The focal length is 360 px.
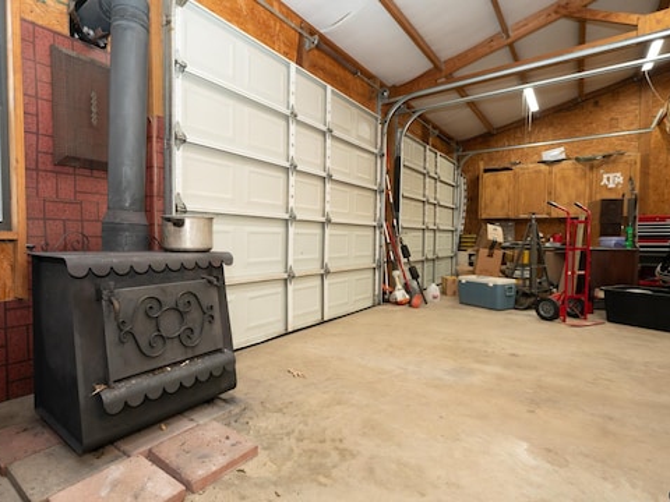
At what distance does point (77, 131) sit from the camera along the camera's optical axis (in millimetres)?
2162

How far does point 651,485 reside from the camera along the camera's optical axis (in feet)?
5.53

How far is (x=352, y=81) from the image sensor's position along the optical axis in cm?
515

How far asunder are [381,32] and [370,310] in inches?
144

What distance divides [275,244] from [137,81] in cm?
196

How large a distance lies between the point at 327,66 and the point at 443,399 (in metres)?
4.06

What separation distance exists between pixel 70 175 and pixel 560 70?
742 centimetres

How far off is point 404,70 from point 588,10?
2219 millimetres

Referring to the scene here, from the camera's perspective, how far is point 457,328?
14.5 feet

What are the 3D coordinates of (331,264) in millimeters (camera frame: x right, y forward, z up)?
(-70, 4601, -168)

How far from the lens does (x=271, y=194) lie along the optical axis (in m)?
3.62

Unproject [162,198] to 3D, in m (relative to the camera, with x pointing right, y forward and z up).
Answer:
(-1.35, 2.68, 0.41)

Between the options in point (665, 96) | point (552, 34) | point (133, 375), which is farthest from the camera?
point (665, 96)

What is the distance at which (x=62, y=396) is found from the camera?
5.17 ft

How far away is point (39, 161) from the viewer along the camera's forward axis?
205 centimetres

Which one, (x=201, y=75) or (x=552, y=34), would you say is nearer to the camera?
(x=201, y=75)

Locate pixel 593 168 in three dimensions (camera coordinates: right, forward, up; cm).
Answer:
(510, 795, 166)

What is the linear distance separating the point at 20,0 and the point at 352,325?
399cm

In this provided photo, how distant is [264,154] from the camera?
138 inches

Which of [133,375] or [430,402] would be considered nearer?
[133,375]

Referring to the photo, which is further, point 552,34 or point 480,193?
point 480,193

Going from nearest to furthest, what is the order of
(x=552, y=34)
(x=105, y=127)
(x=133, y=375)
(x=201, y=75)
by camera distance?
1. (x=133, y=375)
2. (x=105, y=127)
3. (x=201, y=75)
4. (x=552, y=34)

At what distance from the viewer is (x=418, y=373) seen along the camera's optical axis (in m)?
2.89
